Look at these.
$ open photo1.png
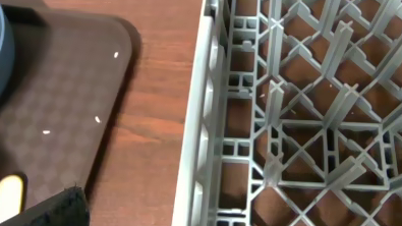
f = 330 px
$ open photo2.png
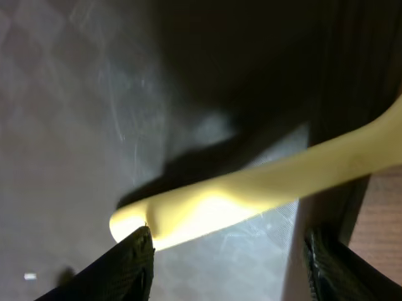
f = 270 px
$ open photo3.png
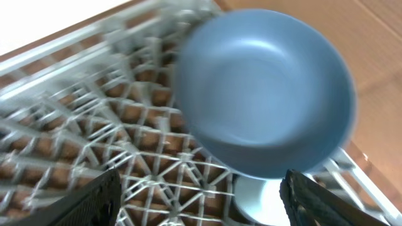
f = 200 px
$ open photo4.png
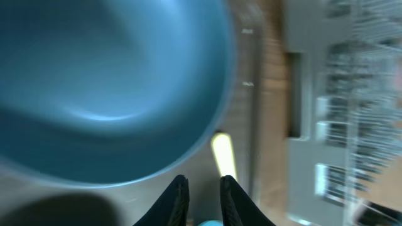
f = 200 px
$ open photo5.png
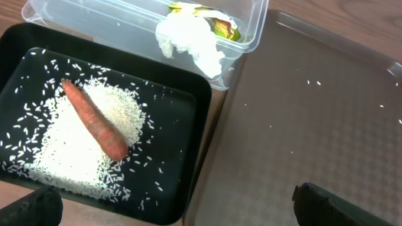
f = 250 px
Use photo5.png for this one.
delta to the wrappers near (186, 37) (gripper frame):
1.3 cm to the right, 1.7 cm up, 25.2 cm forward
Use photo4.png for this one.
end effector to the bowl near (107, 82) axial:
10.2 cm
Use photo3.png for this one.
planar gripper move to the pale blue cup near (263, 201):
8.5 cm to the right, 14.8 cm down
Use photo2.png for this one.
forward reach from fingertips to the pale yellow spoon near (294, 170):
0.5 cm
